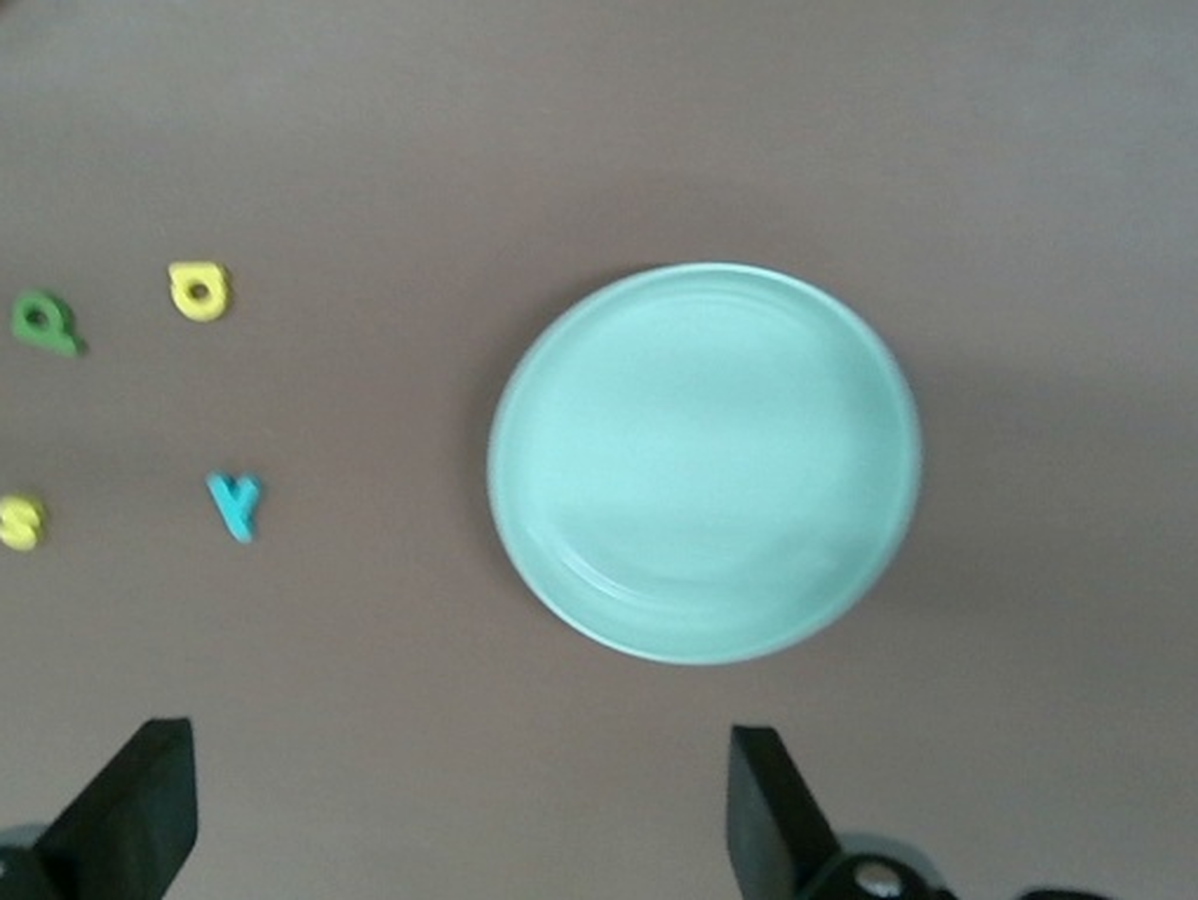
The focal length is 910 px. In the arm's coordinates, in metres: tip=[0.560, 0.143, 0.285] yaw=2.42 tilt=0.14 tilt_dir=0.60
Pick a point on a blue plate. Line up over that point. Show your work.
Blue plate: pixel (703, 457)
Where the gripper would land: (519, 402)
Offset right in the image ≈ 0.088 m
Offset up in the image ≈ -0.033 m
Image right, in the arm's axes = (cos(yaw), sin(yaw)) = (cos(2.42), sin(2.42)) = (-0.751, 0.661)
Image up, in the arm's axes = (-sin(yaw), cos(yaw)) = (-0.661, -0.751)
Move = offset right × image right + offset up × image up = 0.088 × (-0.751, 0.661) + (-0.033) × (-0.661, -0.751) = (-0.044, 0.083) m
Goal = tip + move = (0.560, 0.143) + (-0.044, 0.083) = (0.516, 0.226) m
Length of the move = √((-0.044)² + 0.083²) = 0.094 m
Lined up to begin with (within 0.02 m)? 0.094 ≥ 0.02, so no
